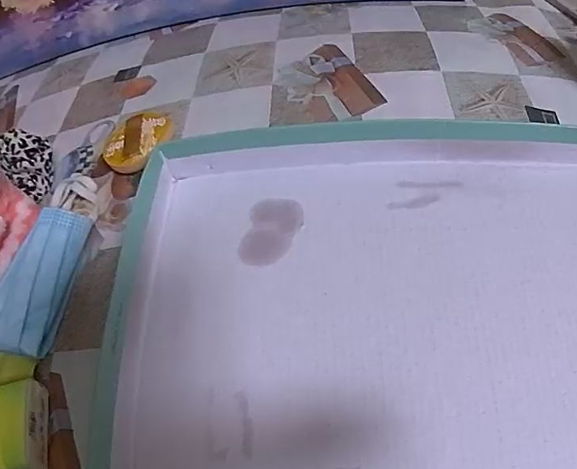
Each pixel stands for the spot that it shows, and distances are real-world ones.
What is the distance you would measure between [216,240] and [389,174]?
0.352 feet

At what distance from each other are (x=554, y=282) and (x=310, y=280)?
0.128m

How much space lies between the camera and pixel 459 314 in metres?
0.226

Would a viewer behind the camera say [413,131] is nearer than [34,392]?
No

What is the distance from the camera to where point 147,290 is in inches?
10.29

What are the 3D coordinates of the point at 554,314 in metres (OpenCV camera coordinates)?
(0.132, 0.037, 0.217)

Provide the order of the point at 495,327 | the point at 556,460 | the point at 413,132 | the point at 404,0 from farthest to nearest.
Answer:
1. the point at 404,0
2. the point at 413,132
3. the point at 495,327
4. the point at 556,460

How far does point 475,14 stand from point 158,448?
1.433ft

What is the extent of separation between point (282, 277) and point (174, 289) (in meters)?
0.059

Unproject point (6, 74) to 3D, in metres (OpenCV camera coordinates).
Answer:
(-0.337, -0.203, 0.495)

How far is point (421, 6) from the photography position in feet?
1.409

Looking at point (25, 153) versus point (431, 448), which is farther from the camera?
point (25, 153)

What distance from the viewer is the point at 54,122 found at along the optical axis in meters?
0.400

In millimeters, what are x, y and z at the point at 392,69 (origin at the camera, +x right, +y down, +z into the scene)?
(74, -129, 358)

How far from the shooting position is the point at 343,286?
0.802 ft

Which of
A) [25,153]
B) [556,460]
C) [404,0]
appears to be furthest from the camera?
[404,0]

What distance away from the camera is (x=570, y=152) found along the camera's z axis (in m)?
0.273

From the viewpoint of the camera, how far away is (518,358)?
207 millimetres

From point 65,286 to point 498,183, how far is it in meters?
0.260

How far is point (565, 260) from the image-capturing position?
236mm

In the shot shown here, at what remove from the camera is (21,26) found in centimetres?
46.0

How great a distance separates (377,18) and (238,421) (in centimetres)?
36.3

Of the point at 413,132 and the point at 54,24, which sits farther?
the point at 54,24
